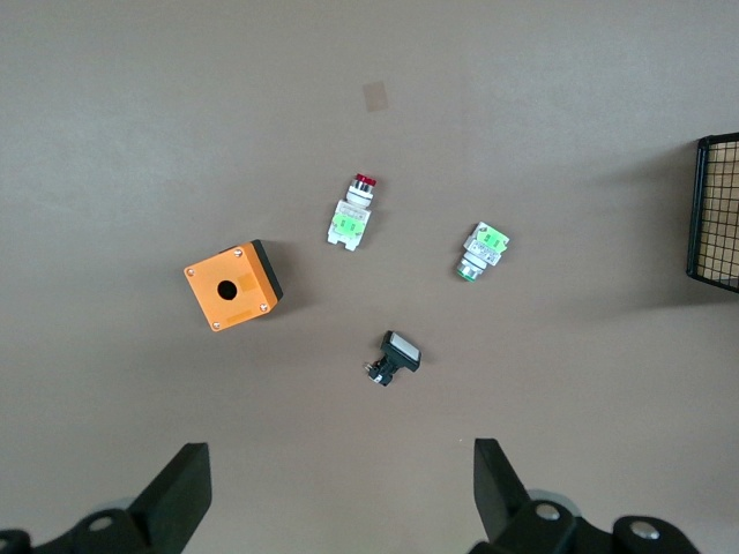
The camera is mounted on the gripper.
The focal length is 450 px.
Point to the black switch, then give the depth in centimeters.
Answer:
(392, 357), 52.4 cm
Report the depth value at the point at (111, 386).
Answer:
The point at (111, 386) sits about 57.9 cm away.
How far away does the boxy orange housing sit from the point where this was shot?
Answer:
That's 49.4 cm.
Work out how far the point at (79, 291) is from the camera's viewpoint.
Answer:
Maybe 55.1 cm.
